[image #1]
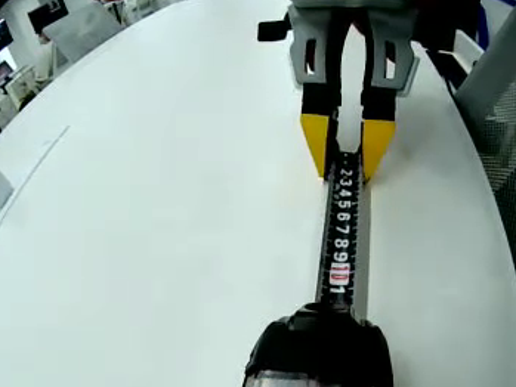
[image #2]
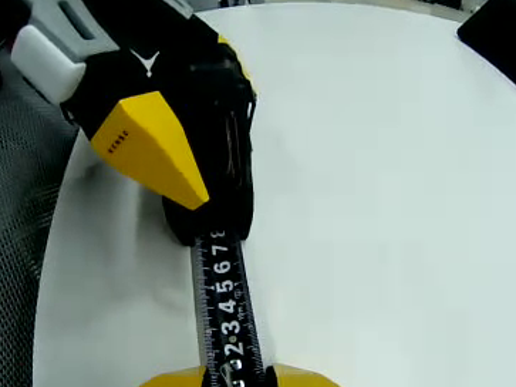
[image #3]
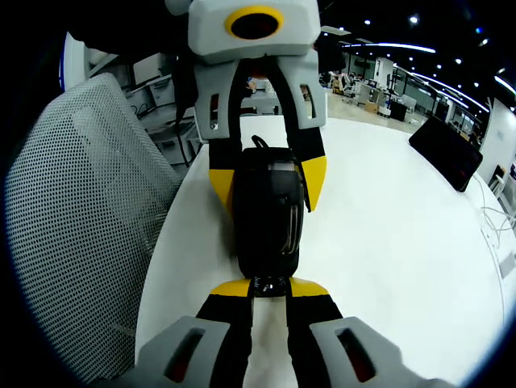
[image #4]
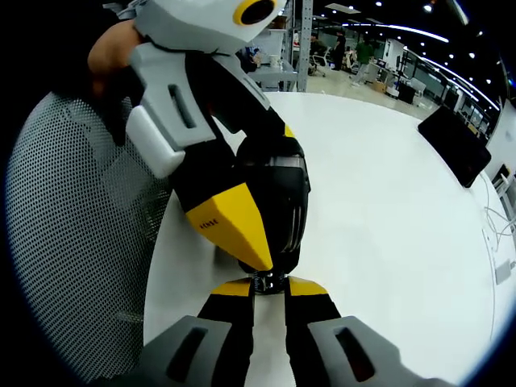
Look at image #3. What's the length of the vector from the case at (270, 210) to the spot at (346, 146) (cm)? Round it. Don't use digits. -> Twenty-eight centimetres.
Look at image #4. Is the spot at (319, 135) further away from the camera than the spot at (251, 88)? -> Yep.
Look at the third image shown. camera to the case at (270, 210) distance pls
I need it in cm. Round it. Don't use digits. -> Ten centimetres.
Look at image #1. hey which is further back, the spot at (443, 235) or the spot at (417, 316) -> The spot at (443, 235).
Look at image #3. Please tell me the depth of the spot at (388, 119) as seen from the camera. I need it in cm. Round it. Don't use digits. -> Three hundred twelve centimetres.
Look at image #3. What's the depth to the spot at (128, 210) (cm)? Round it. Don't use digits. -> Fifteen centimetres.
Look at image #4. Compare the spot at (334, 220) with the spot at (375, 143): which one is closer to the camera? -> The spot at (334, 220).
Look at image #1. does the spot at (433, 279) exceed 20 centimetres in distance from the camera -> Nope.
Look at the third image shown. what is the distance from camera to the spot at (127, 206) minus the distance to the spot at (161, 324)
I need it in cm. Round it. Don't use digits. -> Five centimetres.
